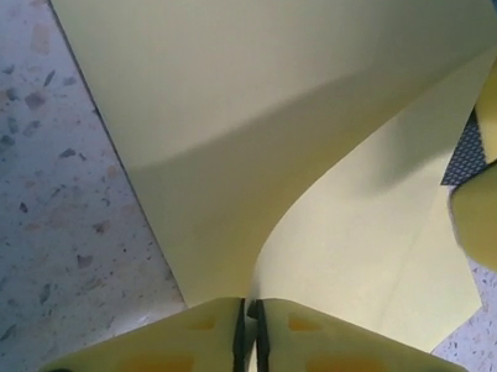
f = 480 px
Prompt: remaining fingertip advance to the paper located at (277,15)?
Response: Approximately 5.3 centimetres.

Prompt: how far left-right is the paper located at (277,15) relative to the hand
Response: Right: 0.6 centimetres.

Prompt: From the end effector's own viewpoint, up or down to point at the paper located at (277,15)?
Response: Up.

